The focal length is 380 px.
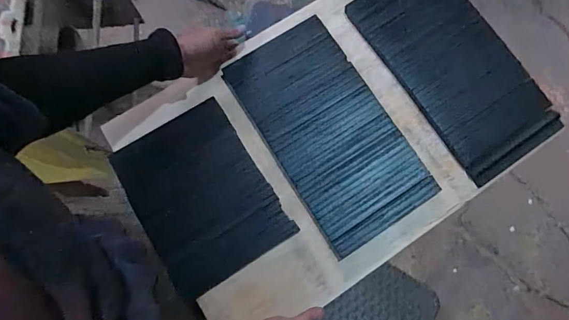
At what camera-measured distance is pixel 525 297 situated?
129.8 cm

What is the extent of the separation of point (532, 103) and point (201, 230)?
0.528 m

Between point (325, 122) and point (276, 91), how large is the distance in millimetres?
89

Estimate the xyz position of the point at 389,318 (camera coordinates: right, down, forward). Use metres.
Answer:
(0.236, 0.352, 0.842)

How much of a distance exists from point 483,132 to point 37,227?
1.825 ft

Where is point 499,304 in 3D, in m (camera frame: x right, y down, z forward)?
(0.758, 0.508, 1.288)

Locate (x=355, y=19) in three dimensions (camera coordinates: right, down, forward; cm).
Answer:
(11.6, -23.0, 60.3)

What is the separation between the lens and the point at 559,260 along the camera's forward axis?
1.334 m

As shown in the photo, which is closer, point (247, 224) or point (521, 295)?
point (247, 224)

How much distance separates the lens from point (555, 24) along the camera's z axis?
165.3 centimetres

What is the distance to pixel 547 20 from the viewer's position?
5.447 feet

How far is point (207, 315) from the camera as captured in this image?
21.49 inches

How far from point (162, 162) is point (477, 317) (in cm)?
123.2

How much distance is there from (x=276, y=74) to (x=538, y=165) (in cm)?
145.8

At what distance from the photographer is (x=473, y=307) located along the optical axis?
1290mm

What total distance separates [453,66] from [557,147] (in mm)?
1284

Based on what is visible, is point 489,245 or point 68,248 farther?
point 489,245

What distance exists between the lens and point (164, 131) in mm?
580

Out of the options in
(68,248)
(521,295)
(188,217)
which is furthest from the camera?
(521,295)

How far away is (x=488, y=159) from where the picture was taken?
21.71 inches

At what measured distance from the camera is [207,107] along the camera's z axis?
59.2 cm

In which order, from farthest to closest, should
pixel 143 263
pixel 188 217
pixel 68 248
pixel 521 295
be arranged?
1. pixel 521 295
2. pixel 143 263
3. pixel 188 217
4. pixel 68 248

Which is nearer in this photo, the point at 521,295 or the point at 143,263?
the point at 143,263
